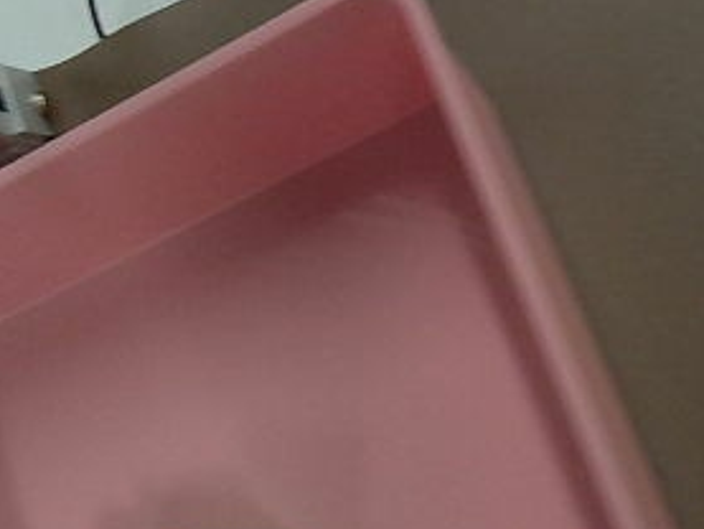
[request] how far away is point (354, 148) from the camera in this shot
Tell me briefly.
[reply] The camera is separated from point (354, 148) by 37.9 cm.
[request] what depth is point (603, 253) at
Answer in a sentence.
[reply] In this image, the depth of point (603, 253) is roughly 35.2 cm.
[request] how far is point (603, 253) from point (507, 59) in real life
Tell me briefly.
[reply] distance from point (507, 59) to point (603, 253) is roughly 6.7 cm
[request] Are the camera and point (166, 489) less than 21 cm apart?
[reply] no
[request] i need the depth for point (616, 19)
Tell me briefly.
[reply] The image puts point (616, 19) at a depth of 35.2 cm.
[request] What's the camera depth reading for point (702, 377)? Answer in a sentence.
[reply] From the viewpoint of this photo, point (702, 377) is 34.2 cm away.
